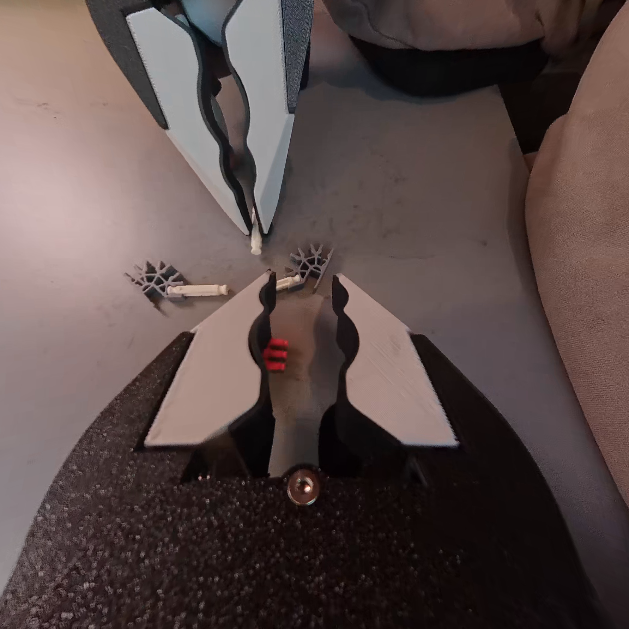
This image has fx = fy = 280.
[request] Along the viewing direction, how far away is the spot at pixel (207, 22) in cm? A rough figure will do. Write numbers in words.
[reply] thirteen centimetres
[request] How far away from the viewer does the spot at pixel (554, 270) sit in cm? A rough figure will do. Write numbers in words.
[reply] seventeen centimetres
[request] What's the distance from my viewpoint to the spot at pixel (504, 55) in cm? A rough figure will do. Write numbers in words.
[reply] twenty-two centimetres
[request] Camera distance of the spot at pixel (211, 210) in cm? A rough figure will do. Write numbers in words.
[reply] eighteen centimetres
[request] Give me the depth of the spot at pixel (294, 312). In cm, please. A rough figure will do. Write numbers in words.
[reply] seventeen centimetres
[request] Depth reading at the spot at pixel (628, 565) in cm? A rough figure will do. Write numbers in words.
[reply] fourteen centimetres
